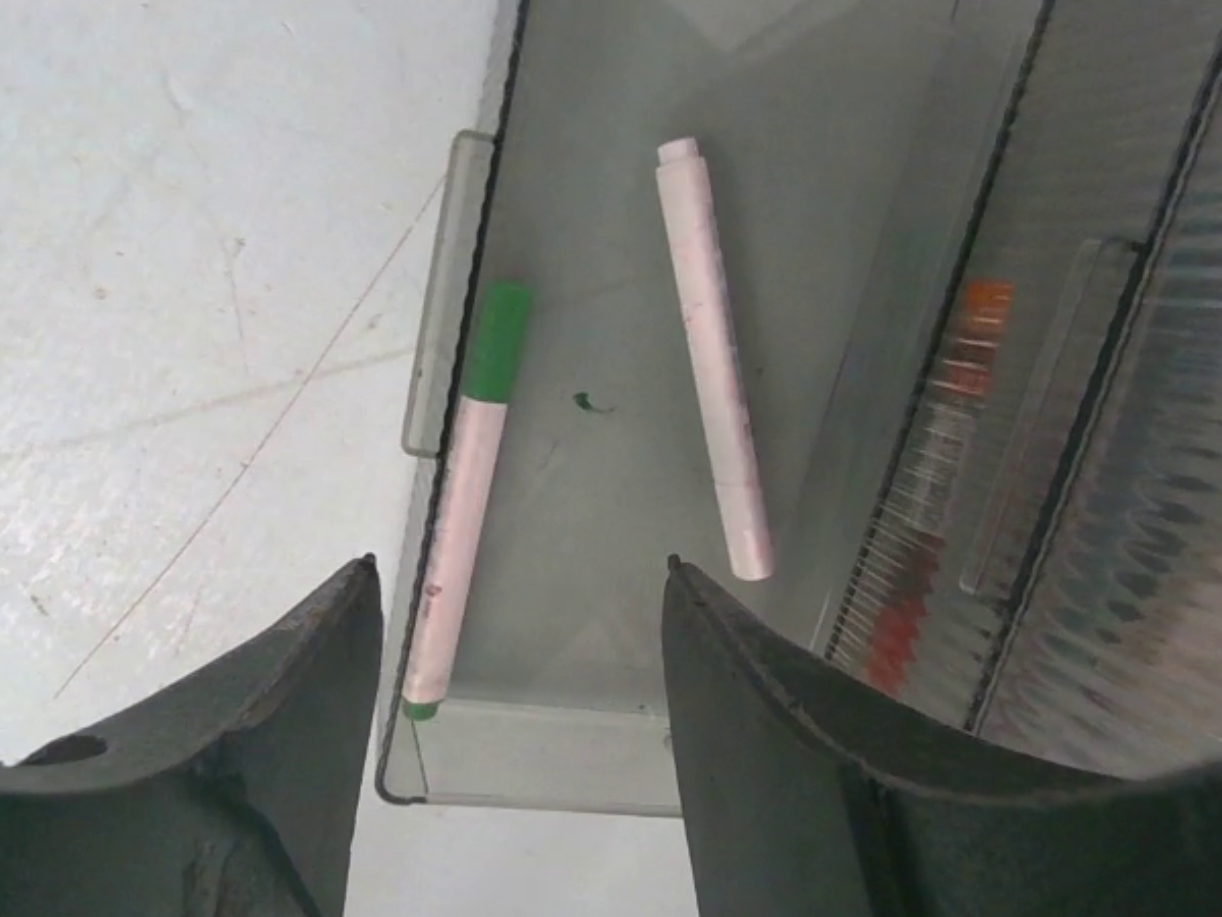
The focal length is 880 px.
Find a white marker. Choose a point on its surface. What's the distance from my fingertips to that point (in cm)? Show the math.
Where the fingertips would meet: pixel (521, 577), depth ≈ 14.9 cm
White marker: pixel (683, 176), depth ≈ 22.8 cm
Forward = object depth - fingertip depth = 22.8 - 14.9 = 7.9 cm
Right of the fingertips ≈ 4.1 cm
Down from the fingertips ≈ -9.5 cm
Distance = √(forward² + right² + down²) = √(7.9² + 4.1² + (-9.5)²) = 13.0 cm
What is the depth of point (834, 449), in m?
0.267
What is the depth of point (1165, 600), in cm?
13.3
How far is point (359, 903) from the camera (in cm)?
27.6
